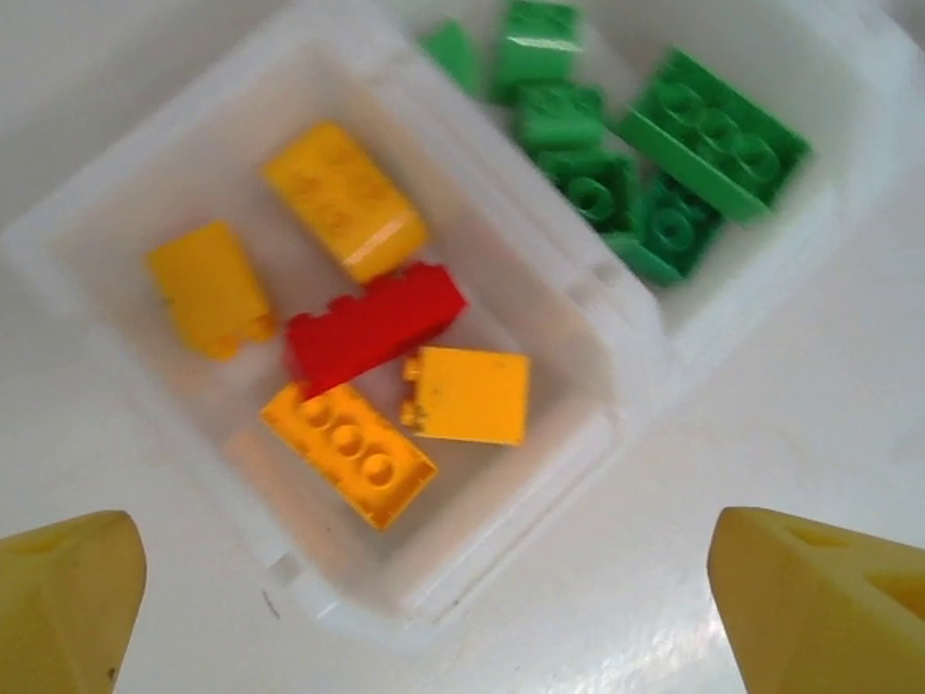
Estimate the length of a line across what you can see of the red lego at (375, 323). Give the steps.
Physical size ≈ 6.3 cm
Edges: (288, 364), (455, 286)
Size in pixels = √((455 − 288)² + (364 − 286)²) = 184 px
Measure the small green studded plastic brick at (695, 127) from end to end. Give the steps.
Physical size ≈ 6.0 cm
Edges: (644, 91), (780, 189)
Size in pixels = √((780 − 644)² + (189 − 91)²) = 168 px
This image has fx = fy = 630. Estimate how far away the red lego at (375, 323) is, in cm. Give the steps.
Depth = focal length × physical size / size in pixels = 630 × 6.3 / 184 = 21.6 cm
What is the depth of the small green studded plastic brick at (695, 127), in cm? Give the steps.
Depth = focal length × physical size / size in pixels = 630 × 6.0 / 168 = 22.5 cm
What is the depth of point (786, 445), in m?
0.26
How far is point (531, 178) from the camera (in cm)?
18.6
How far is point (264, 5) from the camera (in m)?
0.27
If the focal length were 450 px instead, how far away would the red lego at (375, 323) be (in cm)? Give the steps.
Depth = focal length × physical size / size in pixels = 450 × 6.3 / 184 = 15.4 cm
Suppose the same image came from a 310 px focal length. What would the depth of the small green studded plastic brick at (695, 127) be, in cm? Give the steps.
Depth = focal length × physical size / size in pixels = 310 × 6.0 / 168 = 11.1 cm
